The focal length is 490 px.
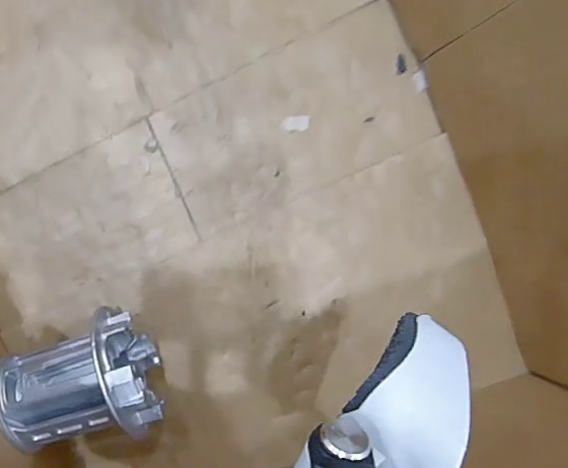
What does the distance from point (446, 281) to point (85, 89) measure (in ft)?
0.607

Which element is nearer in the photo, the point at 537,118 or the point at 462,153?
the point at 537,118

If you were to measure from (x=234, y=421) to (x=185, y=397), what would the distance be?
27 mm

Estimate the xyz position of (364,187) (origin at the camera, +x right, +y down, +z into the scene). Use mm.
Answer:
(33, -19, 238)

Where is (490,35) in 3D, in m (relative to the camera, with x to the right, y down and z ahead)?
(0.063, -0.061, 0.183)

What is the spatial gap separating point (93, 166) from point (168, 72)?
0.176 feet

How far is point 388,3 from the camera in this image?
23.8 cm

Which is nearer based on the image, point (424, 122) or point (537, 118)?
point (537, 118)

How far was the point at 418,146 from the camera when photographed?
0.794ft

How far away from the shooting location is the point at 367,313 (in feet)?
0.790

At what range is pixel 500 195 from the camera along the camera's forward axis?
0.719 ft

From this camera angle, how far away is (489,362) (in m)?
0.251

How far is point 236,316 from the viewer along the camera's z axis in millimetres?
230

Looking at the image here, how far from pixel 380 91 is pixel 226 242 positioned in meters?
0.093

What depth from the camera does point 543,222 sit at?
0.198m

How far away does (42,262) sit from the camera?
214 mm

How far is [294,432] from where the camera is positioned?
0.776 ft

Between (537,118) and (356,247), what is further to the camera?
(356,247)

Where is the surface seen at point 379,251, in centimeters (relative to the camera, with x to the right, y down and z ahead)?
(4.0, 0.9, 24.1)

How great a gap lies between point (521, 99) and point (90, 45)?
6.57 inches

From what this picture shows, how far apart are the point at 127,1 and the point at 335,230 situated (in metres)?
0.137
